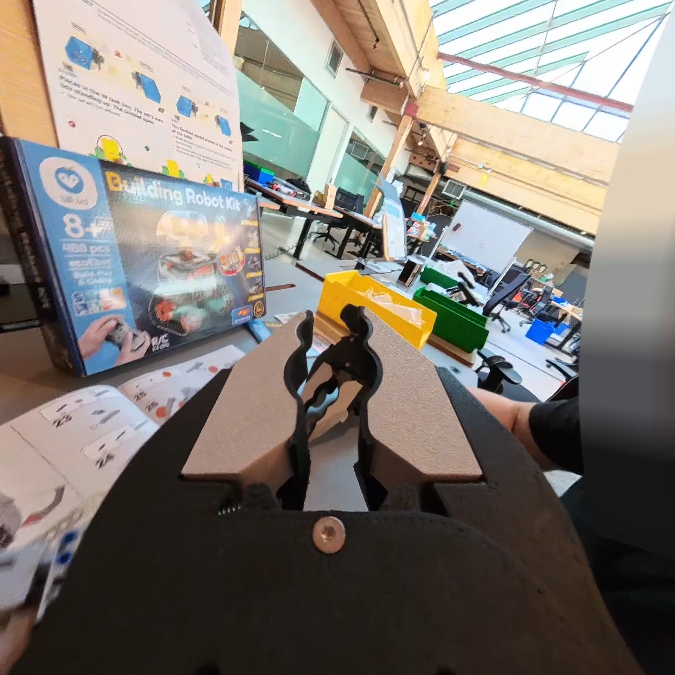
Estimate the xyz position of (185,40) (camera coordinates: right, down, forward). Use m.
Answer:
(-0.225, -0.440, 0.420)

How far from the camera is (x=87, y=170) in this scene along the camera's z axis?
284mm

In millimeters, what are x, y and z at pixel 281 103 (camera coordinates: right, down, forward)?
(-952, -3980, 4810)

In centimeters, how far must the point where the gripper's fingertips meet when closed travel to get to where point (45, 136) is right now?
41.0

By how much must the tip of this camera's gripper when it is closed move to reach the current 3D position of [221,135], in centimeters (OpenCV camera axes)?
(-20.4, -34.2, 34.6)

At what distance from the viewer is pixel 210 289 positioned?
43.9 cm

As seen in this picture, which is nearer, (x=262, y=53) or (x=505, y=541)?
(x=505, y=541)

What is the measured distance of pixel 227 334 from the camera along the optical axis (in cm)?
51.2

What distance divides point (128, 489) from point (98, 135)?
1.555 ft

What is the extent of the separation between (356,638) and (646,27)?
7.41 m

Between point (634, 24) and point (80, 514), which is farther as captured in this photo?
point (634, 24)

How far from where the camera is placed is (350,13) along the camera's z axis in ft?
15.01

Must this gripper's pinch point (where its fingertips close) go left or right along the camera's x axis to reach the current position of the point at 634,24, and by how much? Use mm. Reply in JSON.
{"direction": "right", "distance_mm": 4310}

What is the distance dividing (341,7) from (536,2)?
291.0 centimetres

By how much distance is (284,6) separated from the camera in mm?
3950

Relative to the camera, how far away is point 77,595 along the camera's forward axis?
0.05 meters

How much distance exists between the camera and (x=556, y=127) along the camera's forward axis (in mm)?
4806

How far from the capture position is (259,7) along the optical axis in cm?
370.7

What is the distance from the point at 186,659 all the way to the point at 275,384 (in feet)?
0.19

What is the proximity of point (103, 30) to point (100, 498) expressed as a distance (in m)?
0.51

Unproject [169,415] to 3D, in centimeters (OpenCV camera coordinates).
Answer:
(-19.1, 8.9, 32.2)

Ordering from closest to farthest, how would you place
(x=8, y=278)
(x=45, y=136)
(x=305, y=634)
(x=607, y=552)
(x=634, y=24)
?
(x=305, y=634), (x=607, y=552), (x=45, y=136), (x=8, y=278), (x=634, y=24)

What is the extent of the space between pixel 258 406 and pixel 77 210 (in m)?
0.34

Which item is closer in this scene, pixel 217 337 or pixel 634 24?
pixel 217 337

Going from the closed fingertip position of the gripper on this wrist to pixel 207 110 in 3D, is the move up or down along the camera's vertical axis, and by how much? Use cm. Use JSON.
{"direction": "up", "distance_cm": 36.0}

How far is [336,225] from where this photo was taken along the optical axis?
4968mm

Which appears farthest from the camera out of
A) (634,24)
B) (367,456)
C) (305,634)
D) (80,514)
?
(634,24)
